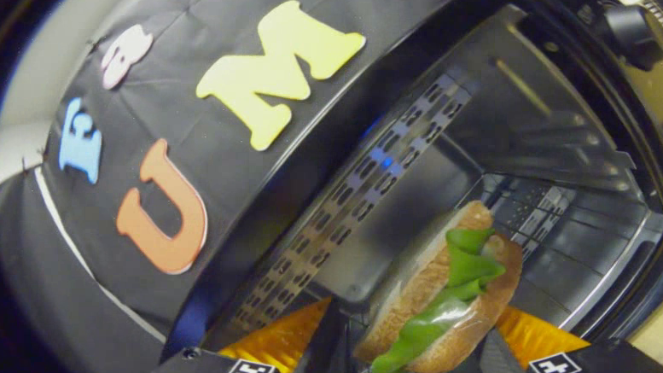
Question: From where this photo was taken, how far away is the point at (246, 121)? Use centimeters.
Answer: About 57.8 cm.

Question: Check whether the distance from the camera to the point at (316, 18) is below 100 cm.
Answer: Yes.

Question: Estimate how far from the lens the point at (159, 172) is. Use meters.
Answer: About 0.593 m.

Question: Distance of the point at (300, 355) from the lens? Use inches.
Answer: About 3.2 in.

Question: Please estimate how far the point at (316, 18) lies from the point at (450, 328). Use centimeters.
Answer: About 70.0 cm.

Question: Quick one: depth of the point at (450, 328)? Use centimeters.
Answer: About 7.8 cm.

